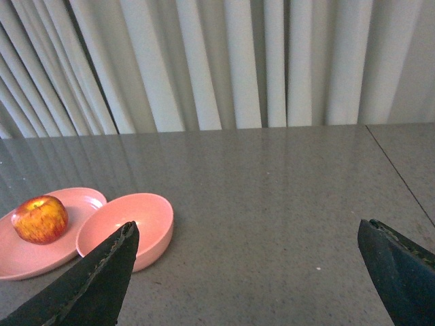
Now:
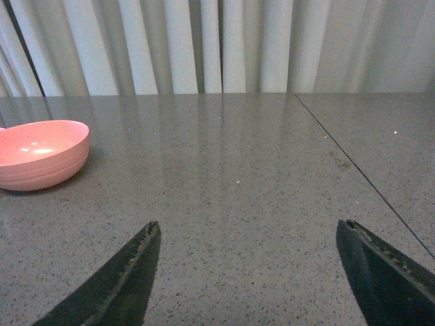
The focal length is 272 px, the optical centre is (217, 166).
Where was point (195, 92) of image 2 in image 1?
[258, 126]
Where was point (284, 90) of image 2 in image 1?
[354, 122]
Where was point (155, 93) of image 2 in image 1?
[219, 128]
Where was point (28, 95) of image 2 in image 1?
[105, 133]
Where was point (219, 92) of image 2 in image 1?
[284, 125]
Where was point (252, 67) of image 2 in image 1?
[319, 99]
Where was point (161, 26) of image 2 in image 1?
[225, 65]
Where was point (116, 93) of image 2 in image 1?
[182, 129]
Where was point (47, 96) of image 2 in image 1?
[121, 133]
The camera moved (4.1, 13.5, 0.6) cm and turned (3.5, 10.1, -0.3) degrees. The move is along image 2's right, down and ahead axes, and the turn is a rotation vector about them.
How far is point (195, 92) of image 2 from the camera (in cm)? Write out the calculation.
Match in image 1: (258, 126)
Lens distortion: small
Corrected for the turn = (258, 126) rotated by (-3.5, -10.1, 0.3) degrees = (210, 143)
Parallax in y = 143 - 92 = 51 px
Pixels from centre = 143 - 166 = -23 px
Depth = (focal length * move down - pixels from centre * move ahead) / parallax = (272 * 13.5 - (-23) * 0.6) / 51 = (3672 - (-13.8)) / 51 = 3685.8 / 51 = 72.3 cm
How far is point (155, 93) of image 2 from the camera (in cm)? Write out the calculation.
Match in image 1: (219, 128)
Lens distortion: small
Corrected for the turn = (219, 128) rotated by (-3.5, -10.1, 0.3) degrees = (171, 144)
Parallax in y = 144 - 93 = 51 px
Pixels from centre = 144 - 166 = -22 px
Depth = (focal length * move down - pixels from centre * move ahead) / parallax = (272 * 13.5 - (-22) * 0.6) / 51 = (3672 - (-13.2)) / 51 = 3685.2 / 51 = 72.3 cm
